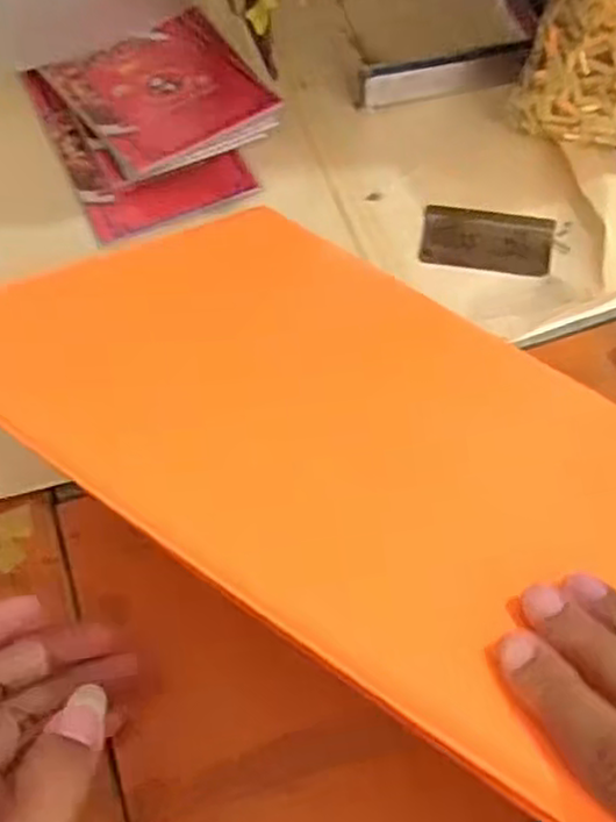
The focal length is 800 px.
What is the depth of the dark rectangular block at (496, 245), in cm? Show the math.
Edges: (422, 232), (553, 249)
Physical span ≈ 8.3 cm
Span in pixels = √((553 - 422)² + (249 - 232)²) = 132 px
Depth = focal length · physical span / span in pixels = 800 · 8.3 / 132 = 50.3 cm
